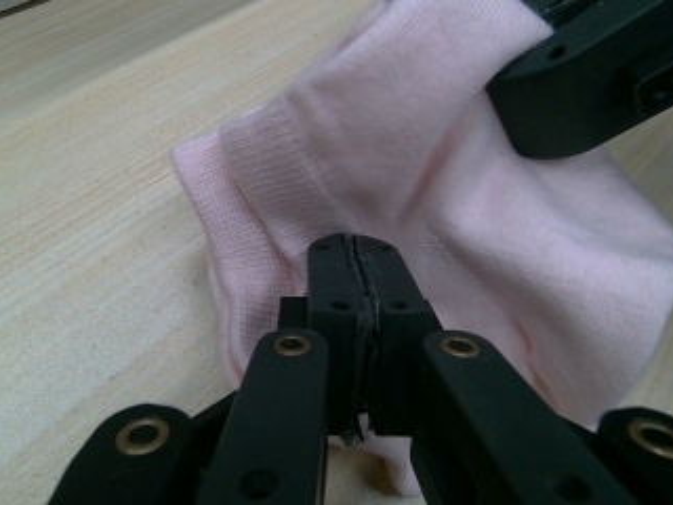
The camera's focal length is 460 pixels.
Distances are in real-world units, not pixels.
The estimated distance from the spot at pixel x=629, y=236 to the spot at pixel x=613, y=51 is 0.03 m.
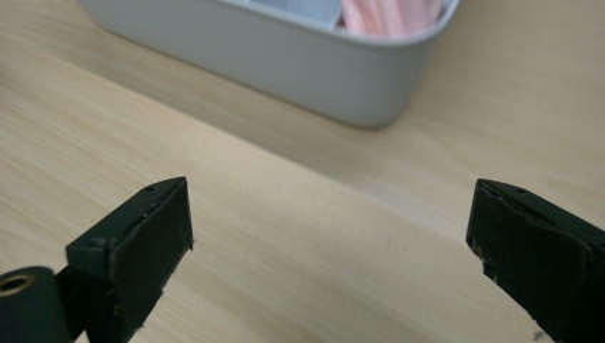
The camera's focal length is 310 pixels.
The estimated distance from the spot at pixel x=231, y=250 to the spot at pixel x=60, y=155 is 0.15 m.
